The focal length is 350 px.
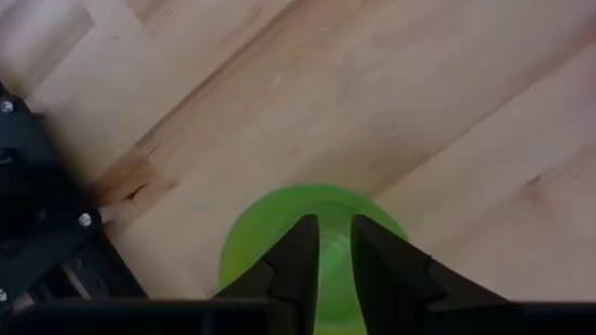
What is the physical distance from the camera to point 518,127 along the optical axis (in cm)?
21.6

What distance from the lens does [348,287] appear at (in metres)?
0.237

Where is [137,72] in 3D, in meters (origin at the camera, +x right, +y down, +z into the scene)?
(-0.123, -0.073, 0.273)

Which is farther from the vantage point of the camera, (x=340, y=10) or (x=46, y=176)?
(x=46, y=176)

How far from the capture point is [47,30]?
0.943 feet

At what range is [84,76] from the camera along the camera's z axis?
11.15 inches

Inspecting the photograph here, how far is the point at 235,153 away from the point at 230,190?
2.8 centimetres

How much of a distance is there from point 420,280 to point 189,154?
0.762 feet

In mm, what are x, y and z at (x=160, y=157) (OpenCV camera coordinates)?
(-107, -8, 275)

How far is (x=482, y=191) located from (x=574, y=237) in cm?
6.2

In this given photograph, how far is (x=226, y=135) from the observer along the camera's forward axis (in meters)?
0.261

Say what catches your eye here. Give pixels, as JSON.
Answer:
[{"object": "green bowl", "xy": [336, 264]}]

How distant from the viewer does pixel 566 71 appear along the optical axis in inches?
8.15

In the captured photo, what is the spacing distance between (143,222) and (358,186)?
174 mm

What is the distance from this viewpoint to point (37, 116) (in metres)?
0.297

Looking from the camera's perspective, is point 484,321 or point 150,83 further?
point 150,83

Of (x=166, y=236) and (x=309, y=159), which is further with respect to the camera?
(x=166, y=236)

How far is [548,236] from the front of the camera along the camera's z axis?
21.9 cm
